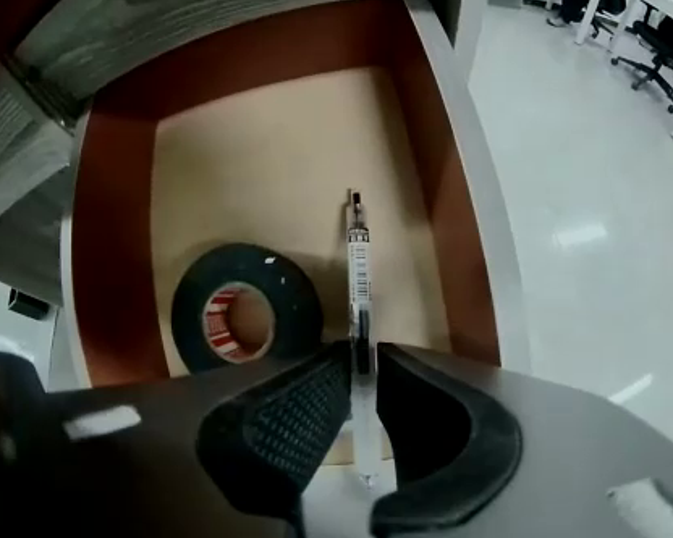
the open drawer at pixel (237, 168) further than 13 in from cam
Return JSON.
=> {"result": false}
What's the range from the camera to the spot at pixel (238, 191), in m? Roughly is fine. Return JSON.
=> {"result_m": 0.13}
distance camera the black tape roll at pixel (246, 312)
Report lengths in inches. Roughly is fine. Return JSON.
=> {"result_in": 5}
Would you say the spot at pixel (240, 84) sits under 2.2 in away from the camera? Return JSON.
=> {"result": false}
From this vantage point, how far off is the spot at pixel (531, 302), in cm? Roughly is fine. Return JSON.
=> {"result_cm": 12}
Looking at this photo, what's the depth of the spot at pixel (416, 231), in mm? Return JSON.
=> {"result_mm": 121}
